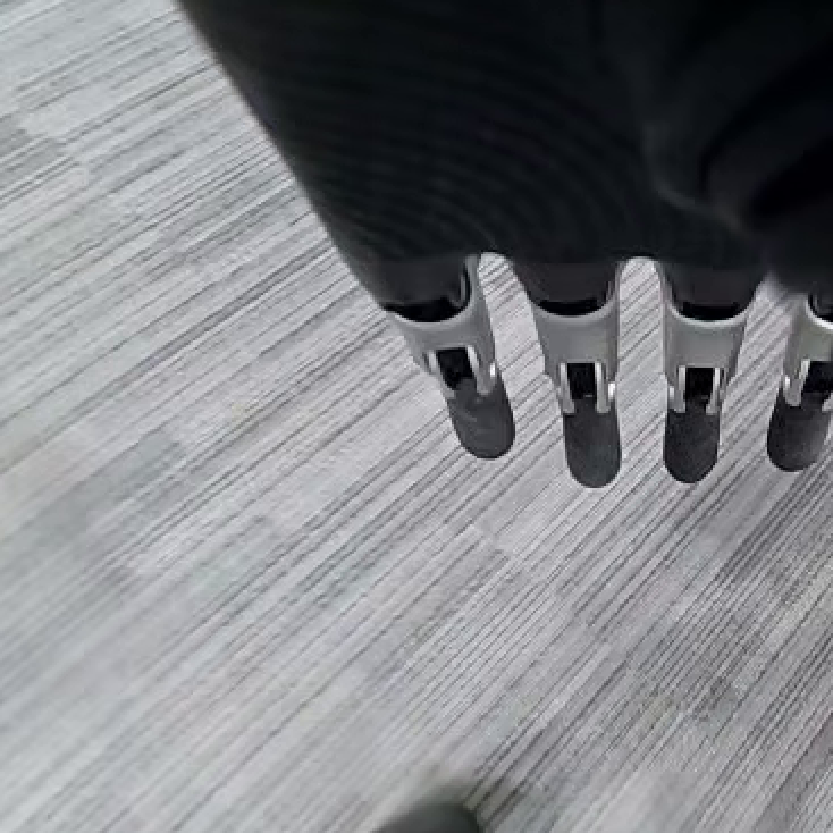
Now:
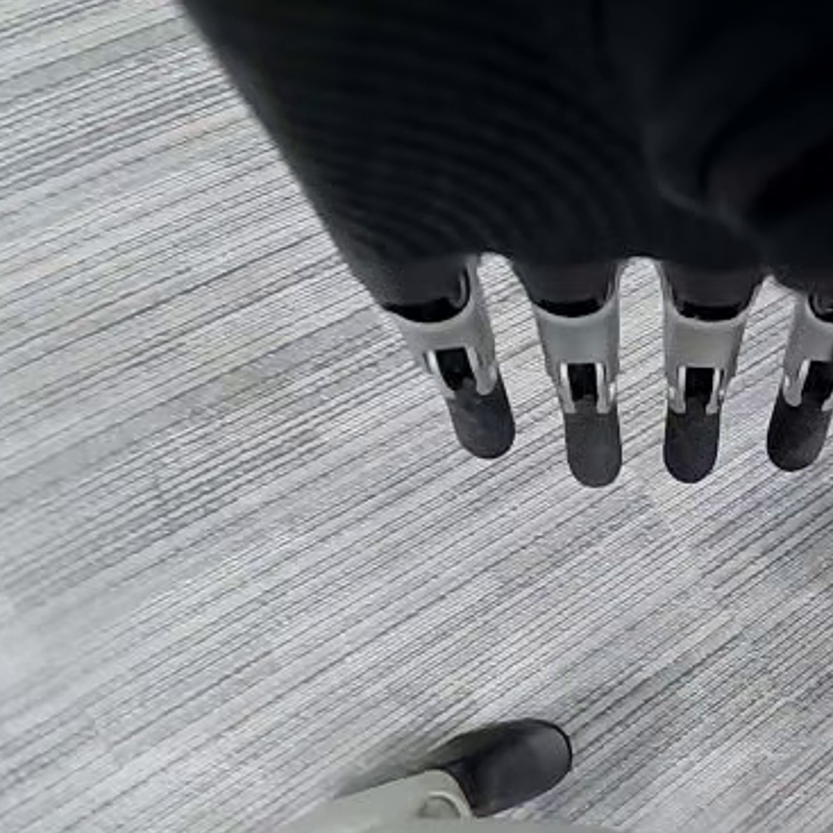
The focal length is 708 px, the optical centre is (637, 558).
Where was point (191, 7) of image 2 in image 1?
on the gripper
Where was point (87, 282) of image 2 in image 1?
out of view
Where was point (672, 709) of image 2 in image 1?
[574, 754]
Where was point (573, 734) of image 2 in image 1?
[477, 807]
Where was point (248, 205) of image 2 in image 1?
[5, 349]
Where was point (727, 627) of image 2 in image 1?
[609, 658]
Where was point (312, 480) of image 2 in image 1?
[135, 618]
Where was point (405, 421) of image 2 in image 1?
[225, 533]
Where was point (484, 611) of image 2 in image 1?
[354, 707]
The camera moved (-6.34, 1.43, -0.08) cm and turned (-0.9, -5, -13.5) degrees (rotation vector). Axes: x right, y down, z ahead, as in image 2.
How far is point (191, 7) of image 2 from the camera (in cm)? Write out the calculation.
Match in image 1: it moves with the camera, so can't triangulate
Depth by eye: about 6.0 cm
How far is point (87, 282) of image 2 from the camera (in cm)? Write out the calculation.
Match in image 1: out of view, so can't triangulate
Depth by eye: about 50.7 cm
